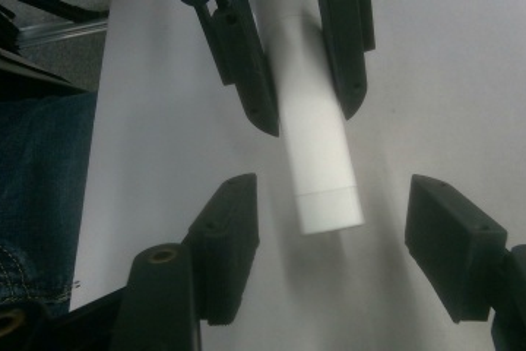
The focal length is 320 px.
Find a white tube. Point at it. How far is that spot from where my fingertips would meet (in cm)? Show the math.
Where the fingertips would meet: pixel (330, 194), depth ≈ 11.2 cm
White tube: pixel (313, 135), depth ≈ 9.6 cm
Forward = object depth - fingertip depth = 9.6 - 11.2 = -1.6 cm
Right of the fingertips ≈ -0.6 cm
Down from the fingertips ≈ -1.9 cm
Total distance = √(forward² + right² + down²) = √((-1.6)² + (-0.6)² + (-1.9)²) = 2.6 cm
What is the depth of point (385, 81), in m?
0.15
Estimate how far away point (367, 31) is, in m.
0.09
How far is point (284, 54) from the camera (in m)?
0.10
